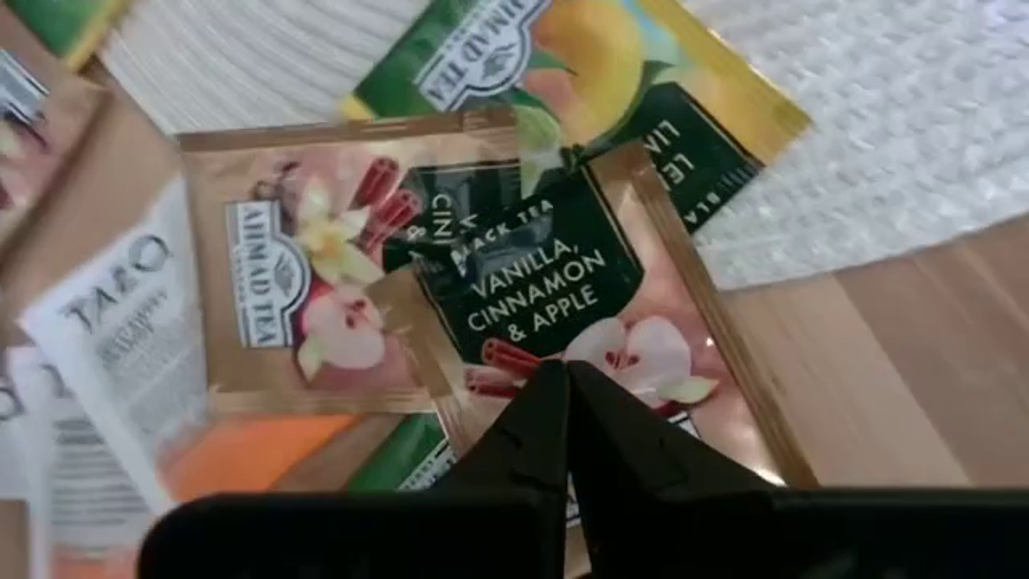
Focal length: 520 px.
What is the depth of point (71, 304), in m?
0.14
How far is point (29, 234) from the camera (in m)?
0.15
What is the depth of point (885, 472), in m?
0.10
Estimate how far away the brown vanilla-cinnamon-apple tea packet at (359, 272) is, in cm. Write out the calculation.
True size ≈ 6.3 cm
Opposite edges: (347, 124), (372, 411)
Size in pixels = √((372 − 347)² + (411 − 124)²) = 288 px
Distance = focal length × true size ÷ size in pixels = 520 × 6.3 ÷ 288 = 11.4 cm
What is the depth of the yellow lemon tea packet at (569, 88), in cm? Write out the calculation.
True size ≈ 8.8 cm
Opposite edges: (394, 46), (788, 141)
Size in pixels = √((788 − 394)² + (141 − 46)²) = 405 px
Distance = focal length × true size ÷ size in pixels = 520 × 8.8 ÷ 405 = 11.3 cm
